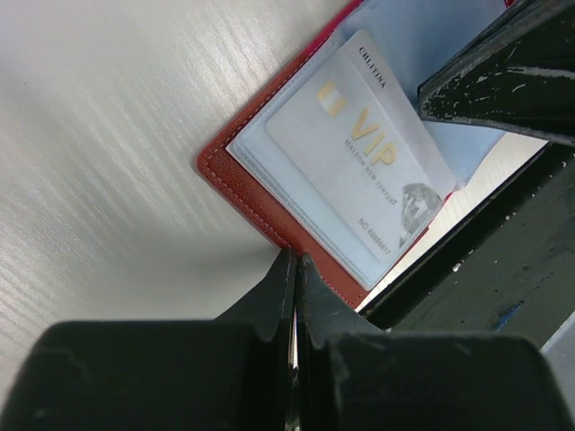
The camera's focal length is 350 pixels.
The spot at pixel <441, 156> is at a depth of 16.8 cm.
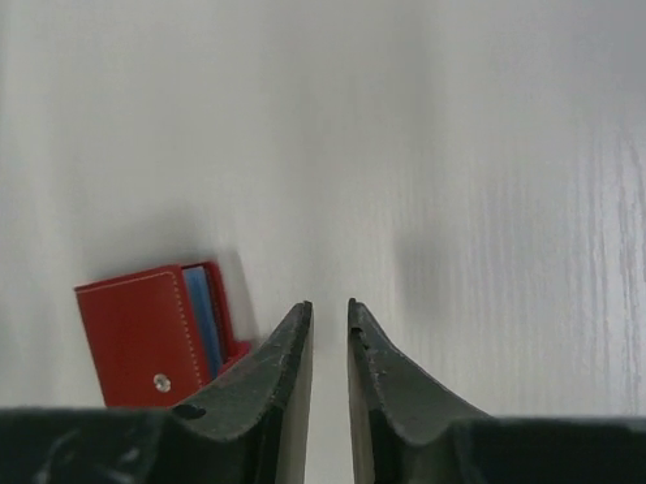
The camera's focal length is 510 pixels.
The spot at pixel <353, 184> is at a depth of 21.6 cm.
